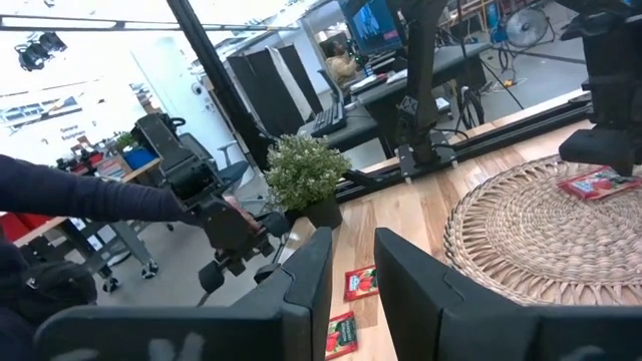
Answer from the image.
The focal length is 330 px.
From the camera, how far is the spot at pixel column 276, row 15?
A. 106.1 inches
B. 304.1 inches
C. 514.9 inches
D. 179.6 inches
D.
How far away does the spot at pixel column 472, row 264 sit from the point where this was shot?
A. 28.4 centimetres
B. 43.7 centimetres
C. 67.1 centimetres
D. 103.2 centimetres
B.
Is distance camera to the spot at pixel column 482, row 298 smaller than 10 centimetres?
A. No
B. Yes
B.
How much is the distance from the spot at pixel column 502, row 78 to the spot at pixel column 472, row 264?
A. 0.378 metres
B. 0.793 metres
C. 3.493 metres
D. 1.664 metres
C.
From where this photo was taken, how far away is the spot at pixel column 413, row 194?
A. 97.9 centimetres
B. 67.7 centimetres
B.
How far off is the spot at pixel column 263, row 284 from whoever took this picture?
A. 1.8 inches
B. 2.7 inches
B.
